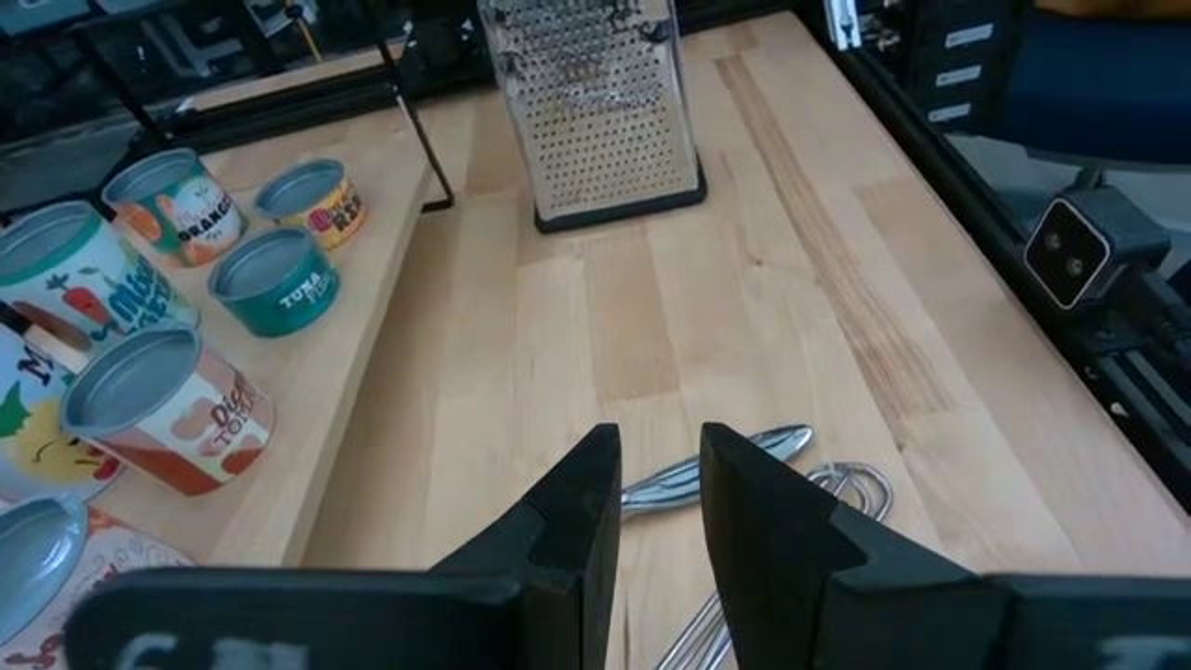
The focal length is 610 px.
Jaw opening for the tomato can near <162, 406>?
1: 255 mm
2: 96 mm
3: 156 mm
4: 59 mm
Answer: 4
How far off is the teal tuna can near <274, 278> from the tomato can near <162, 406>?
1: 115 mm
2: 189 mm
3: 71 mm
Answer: 1
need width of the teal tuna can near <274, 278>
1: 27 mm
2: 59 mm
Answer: 2
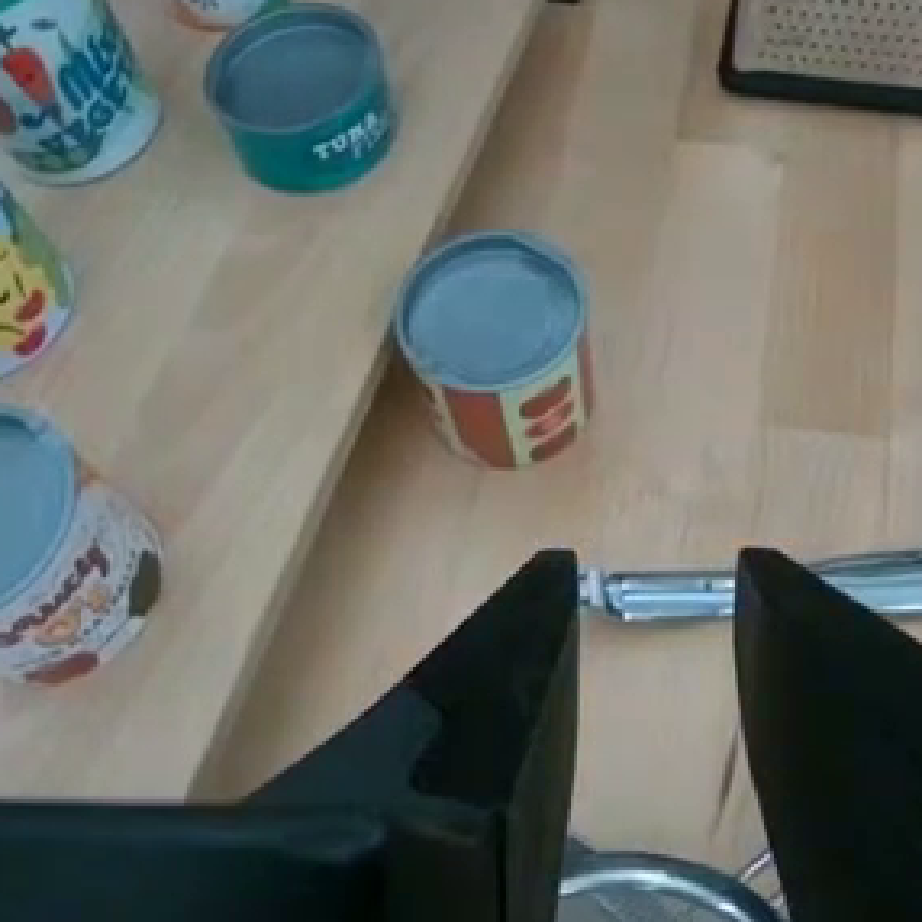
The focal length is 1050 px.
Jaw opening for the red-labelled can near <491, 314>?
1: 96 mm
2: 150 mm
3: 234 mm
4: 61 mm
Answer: 4
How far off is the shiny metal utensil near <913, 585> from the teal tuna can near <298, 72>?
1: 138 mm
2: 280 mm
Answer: 2
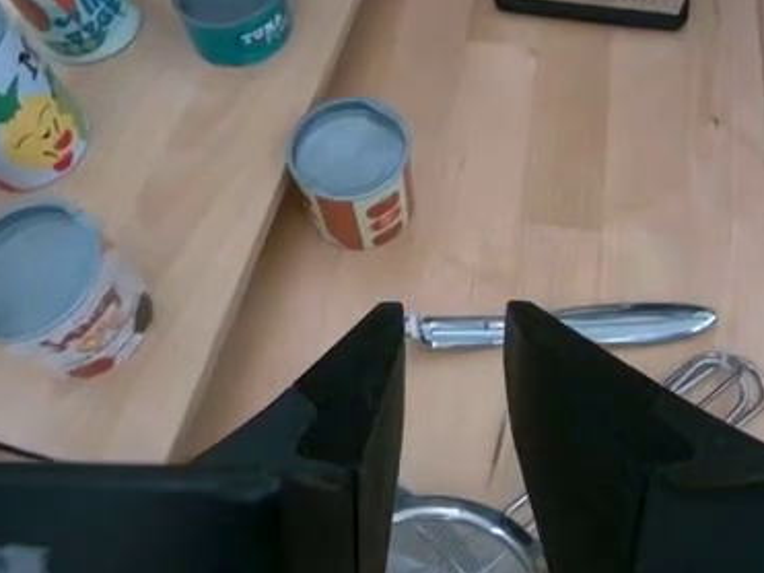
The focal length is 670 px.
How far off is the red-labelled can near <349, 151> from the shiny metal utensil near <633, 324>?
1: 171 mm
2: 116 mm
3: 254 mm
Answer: 1
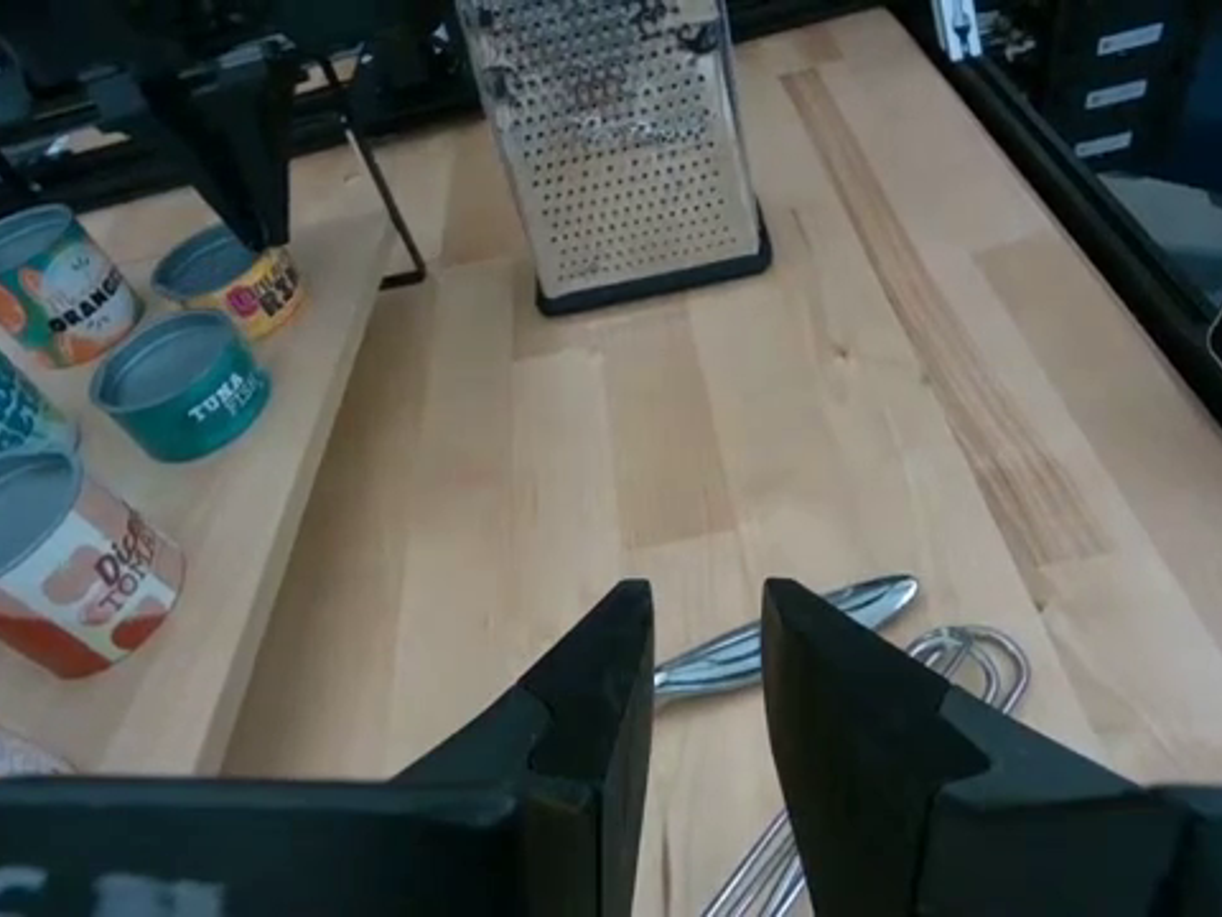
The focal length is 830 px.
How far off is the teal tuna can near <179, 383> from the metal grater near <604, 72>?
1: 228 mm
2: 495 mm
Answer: 1
